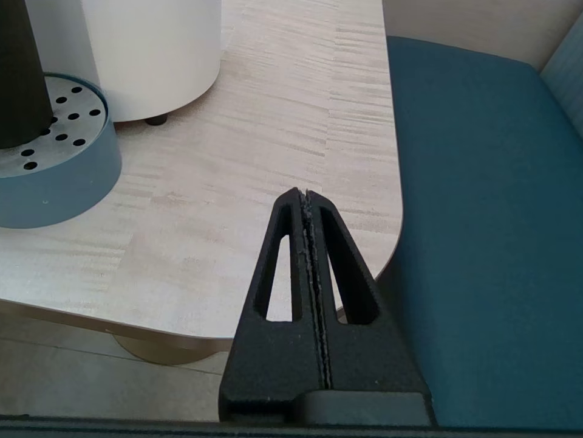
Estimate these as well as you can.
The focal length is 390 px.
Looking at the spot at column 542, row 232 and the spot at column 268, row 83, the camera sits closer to the spot at column 268, row 83.
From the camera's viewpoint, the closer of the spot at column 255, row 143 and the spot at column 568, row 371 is the spot at column 255, row 143.
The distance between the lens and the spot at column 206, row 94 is 39.3 centimetres.
